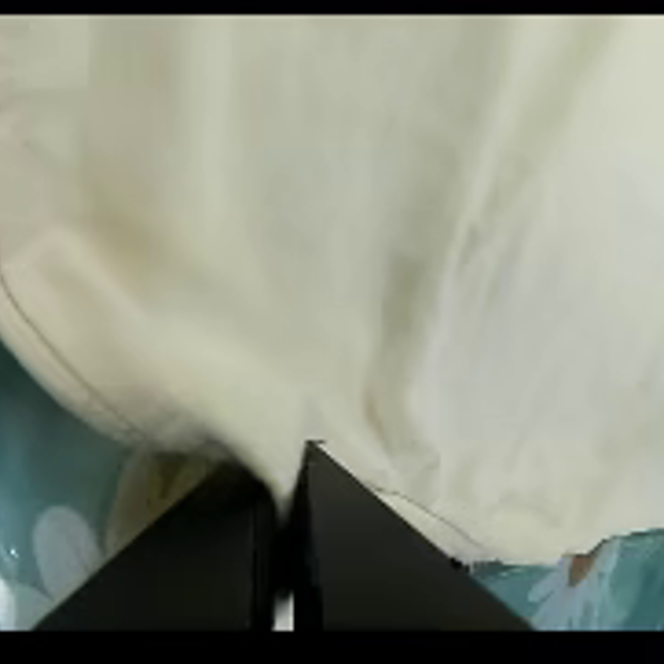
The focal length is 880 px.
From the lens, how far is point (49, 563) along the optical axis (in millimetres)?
183

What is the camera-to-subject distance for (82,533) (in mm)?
186

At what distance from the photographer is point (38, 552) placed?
180 mm

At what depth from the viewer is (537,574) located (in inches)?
16.50

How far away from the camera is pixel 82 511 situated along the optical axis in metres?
0.183

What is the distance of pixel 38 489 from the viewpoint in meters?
0.174
